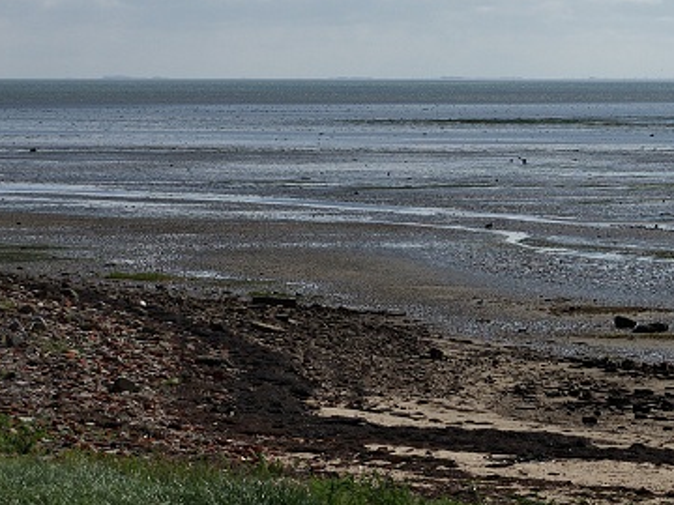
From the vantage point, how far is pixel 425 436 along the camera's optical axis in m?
23.3

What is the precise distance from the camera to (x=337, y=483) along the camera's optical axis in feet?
61.8

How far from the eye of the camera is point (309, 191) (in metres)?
75.7

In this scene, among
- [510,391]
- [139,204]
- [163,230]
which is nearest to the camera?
[510,391]

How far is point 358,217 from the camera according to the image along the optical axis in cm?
6187

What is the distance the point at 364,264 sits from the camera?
1832 inches

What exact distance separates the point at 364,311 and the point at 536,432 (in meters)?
13.5

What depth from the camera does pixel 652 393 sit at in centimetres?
2677

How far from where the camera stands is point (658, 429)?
24135 mm

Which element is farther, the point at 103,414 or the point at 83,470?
the point at 103,414

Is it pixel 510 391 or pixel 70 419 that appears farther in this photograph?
pixel 510 391

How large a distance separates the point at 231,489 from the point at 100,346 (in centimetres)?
1196

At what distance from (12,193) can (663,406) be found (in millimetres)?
52511

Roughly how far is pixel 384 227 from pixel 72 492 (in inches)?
1671

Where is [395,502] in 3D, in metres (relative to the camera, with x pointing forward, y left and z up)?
(17.64, -0.63, -2.68)

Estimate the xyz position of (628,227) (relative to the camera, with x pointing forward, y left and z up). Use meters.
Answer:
(57.07, -10.17, 0.89)

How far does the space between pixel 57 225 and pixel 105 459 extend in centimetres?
3956

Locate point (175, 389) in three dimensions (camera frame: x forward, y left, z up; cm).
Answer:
(2615, 253, -216)

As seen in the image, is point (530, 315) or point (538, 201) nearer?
point (530, 315)

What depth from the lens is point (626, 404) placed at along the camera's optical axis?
25852 millimetres

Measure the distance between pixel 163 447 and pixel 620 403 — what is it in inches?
317

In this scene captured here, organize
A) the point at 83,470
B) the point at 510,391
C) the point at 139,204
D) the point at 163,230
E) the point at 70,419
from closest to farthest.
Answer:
the point at 83,470 → the point at 70,419 → the point at 510,391 → the point at 163,230 → the point at 139,204

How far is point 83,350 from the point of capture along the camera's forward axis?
2775cm
